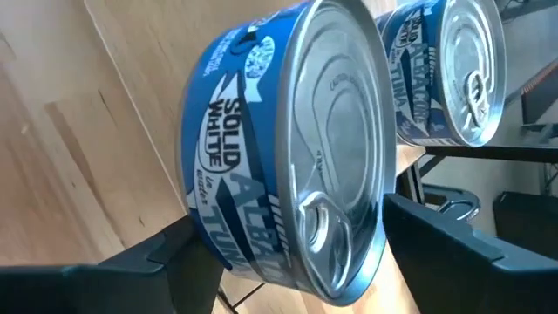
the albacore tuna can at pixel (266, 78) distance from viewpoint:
0.06 metres.
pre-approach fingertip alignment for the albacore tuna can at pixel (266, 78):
Left: 0.01 metres, up: 0.05 metres.
